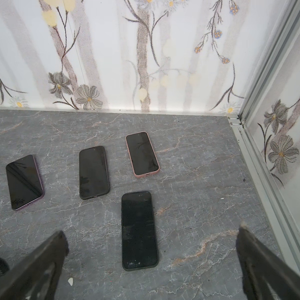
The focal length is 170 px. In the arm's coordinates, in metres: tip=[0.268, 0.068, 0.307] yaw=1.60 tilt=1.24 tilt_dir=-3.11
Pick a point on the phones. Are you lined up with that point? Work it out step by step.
Phones: pixel (93, 173)
Where the gripper would land, going straight down: (152, 295)
Error right in the picture ≈ -0.153 m
Error up in the picture ≈ 0.240 m
Picture right, in the arm's axes = (cos(yaw), sin(yaw)) = (cos(1.60), sin(1.60)) = (-0.029, 1.000)
Picture up, in the arm's axes = (-sin(yaw), cos(yaw)) = (-1.000, -0.029)
Move = error right · picture right + error up · picture up = -0.153 · (-0.029, 1.000) + 0.240 · (-1.000, -0.029) = (-0.236, -0.160) m
Target = tip + move = (0.268, 0.068) + (-0.236, -0.160) = (0.032, -0.092) m
Length of the move = √((-0.236)² + (-0.160)²) = 0.285 m
Lined up (within 0.02 m)? 0.285 ≥ 0.02, so no
